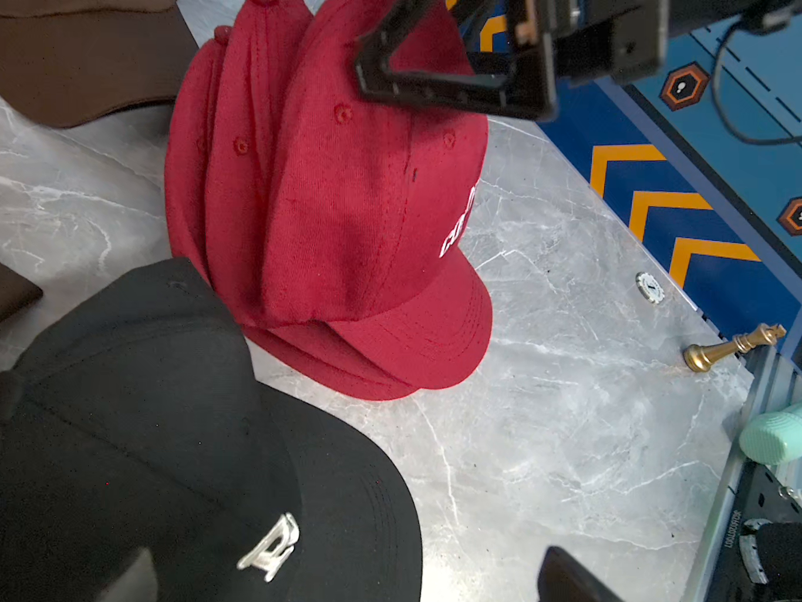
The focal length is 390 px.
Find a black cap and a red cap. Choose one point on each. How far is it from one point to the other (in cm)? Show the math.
Black cap: pixel (134, 446), depth ≈ 13.0 cm
Red cap: pixel (377, 170), depth ≈ 17.3 cm
Offset across the image ≈ 13.3 cm
Depth offset = 17.3 - 13.0 = 4.3 cm
Straight-line distance = √(offset across the image² + depth offset²) = √(13.3² + 4.3²) = 14.0 cm
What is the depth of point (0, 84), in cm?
27.1
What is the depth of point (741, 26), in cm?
13.9
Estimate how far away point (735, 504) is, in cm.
38.3
